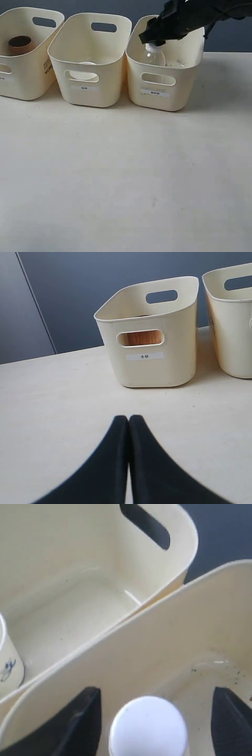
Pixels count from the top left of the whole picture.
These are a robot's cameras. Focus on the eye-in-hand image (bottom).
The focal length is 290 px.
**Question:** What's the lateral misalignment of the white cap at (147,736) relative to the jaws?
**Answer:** Left: 0.5 centimetres.

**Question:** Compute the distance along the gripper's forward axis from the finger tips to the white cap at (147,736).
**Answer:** About 1.5 centimetres.

